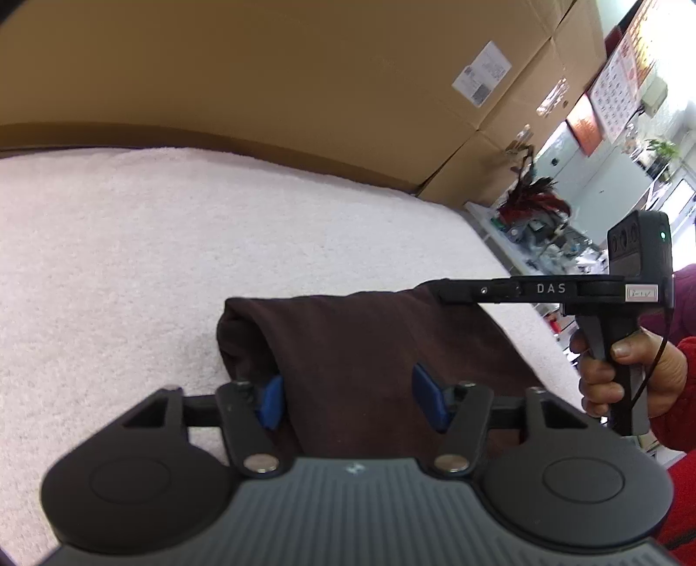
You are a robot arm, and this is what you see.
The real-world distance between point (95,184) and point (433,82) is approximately 37.7 cm.
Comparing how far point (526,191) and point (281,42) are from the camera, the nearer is point (281,42).
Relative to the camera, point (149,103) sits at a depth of 21.6 cm.
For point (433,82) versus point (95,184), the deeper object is point (433,82).
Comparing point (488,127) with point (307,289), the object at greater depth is point (488,127).
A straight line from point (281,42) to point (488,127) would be 35.7 cm long.
